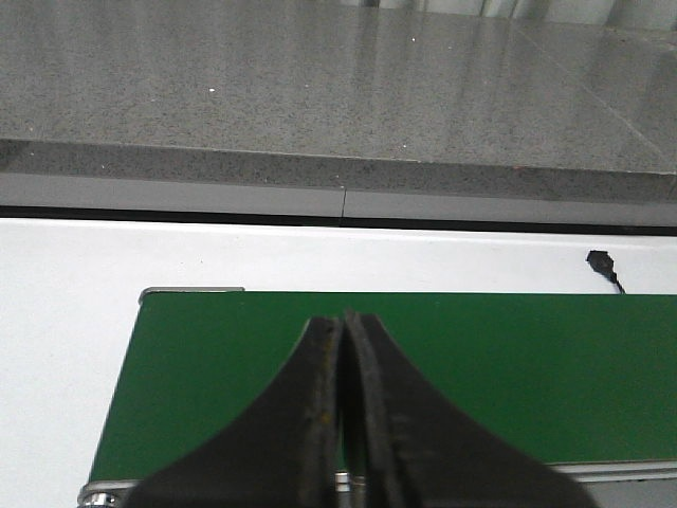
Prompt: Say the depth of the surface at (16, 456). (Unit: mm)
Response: approx. 363 mm

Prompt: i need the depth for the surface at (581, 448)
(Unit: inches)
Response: approx. 13.0 in

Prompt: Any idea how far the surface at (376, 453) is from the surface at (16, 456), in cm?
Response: approx. 39.6 cm

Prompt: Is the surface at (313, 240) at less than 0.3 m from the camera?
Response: no

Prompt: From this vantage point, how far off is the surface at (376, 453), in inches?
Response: approx. 2.6 in

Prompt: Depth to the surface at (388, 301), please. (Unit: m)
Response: approx. 0.422 m

